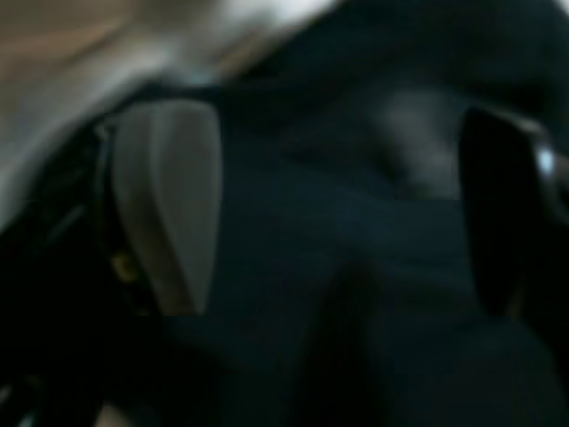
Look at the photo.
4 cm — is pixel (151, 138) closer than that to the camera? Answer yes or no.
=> no
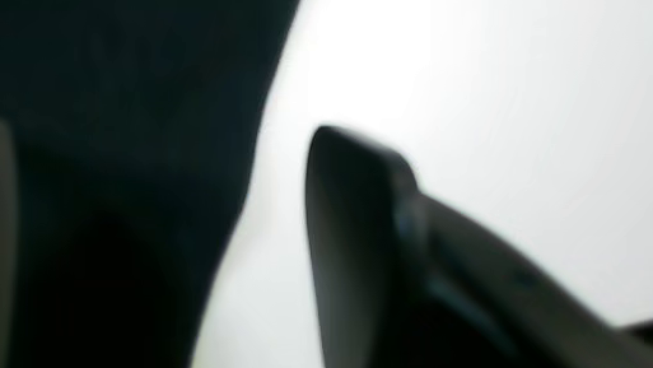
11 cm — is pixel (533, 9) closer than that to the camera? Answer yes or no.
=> no
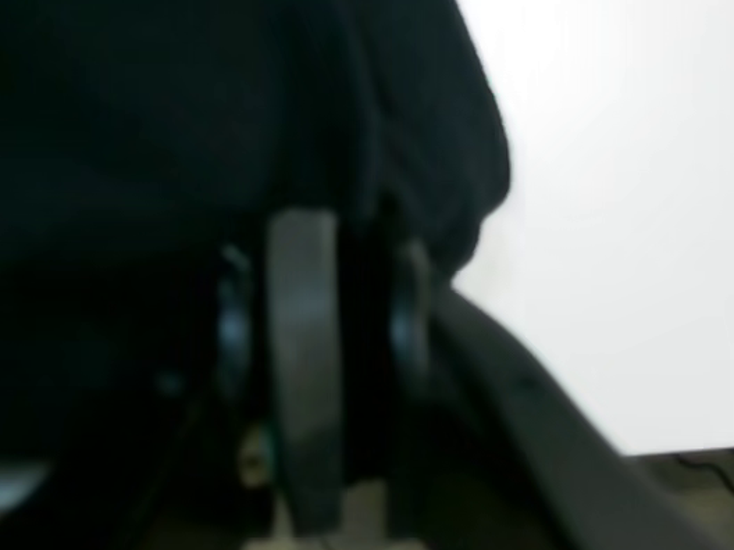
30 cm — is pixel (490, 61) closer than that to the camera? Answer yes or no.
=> yes
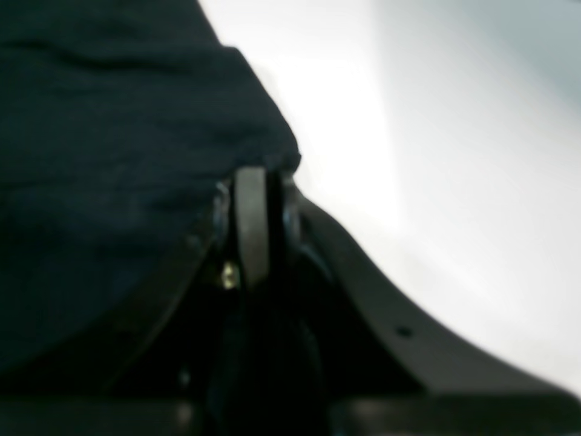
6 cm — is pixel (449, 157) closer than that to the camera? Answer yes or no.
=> no
